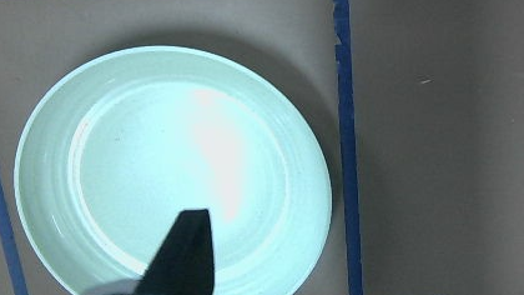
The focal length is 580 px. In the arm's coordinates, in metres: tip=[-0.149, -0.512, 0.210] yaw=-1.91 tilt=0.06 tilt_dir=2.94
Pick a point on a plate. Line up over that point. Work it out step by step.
Plate: pixel (152, 133)
Going straight down, the gripper lands at: (367, 55)
Offset right in the picture: about -0.137 m
Offset up in the picture: about -0.047 m
Picture right, in the arm's axes = (cos(yaw), sin(yaw)) = (cos(-1.91), sin(-1.91)) = (-0.333, -0.943)
Picture up, in the arm's axes = (-sin(yaw), cos(yaw)) = (0.943, -0.333)
Move = offset right * picture right + offset up * picture up = -0.137 * (-0.333, -0.943) + (-0.047) * (0.943, -0.333) = (0.001, 0.145) m
Target = tip + move = (-0.149, -0.512) + (0.001, 0.145) = (-0.148, -0.367) m
Length of the move = sqrt(0.001^2 + 0.145^2) = 0.145 m
Already lined up (within 0.02 m)? 0.145 >= 0.02, so no
